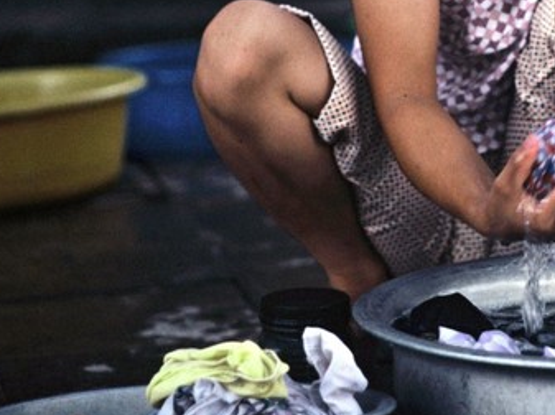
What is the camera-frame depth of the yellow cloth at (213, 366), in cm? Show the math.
Edges: (150, 378), (288, 369)
Real size parallel to the image plane ≈ 16.8 cm
Size in pixels = √((288 - 150)² + (378 - 369)²) = 138 px
Focal length ≈ 1840 px
Depth = focal length × real size / size in pixels = 1840 × 16.8 / 138 = 224.0 cm
